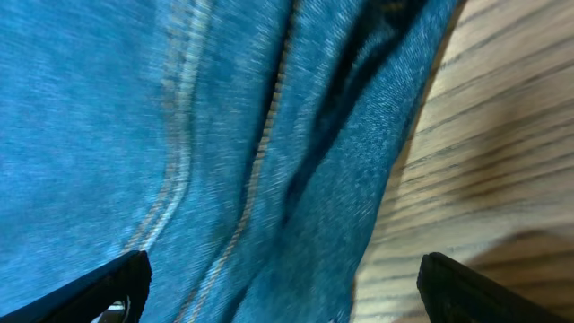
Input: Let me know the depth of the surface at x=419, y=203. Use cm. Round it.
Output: ~13 centimeters
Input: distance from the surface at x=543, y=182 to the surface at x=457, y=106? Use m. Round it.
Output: ~0.04 meters
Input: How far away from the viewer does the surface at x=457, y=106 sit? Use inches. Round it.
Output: ~4 inches
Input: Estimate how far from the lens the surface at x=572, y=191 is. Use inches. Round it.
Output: ~4 inches
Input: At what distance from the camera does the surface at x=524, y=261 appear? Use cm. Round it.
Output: ~11 centimeters
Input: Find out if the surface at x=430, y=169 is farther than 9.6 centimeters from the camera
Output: yep
